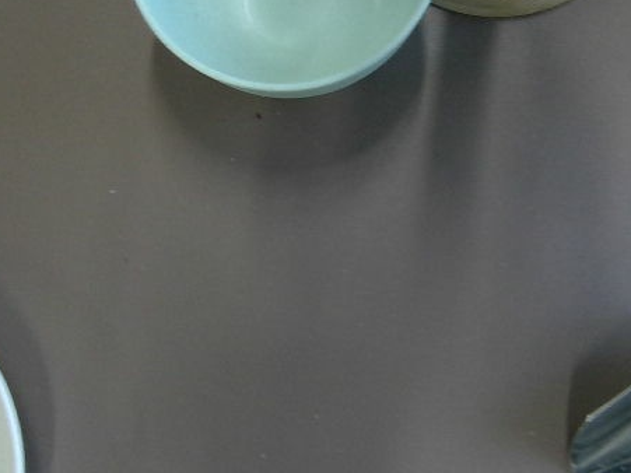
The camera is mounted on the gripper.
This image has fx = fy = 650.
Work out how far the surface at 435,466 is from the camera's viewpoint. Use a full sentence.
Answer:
The camera is separated from the surface at 435,466 by 29.2 cm.
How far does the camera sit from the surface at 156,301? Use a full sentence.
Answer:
The surface at 156,301 sits 31.6 cm from the camera.
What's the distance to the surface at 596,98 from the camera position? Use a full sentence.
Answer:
The range from the camera to the surface at 596,98 is 30.2 cm.
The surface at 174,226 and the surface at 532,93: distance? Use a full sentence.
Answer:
The surface at 174,226 and the surface at 532,93 sit about 18.5 cm from each other.
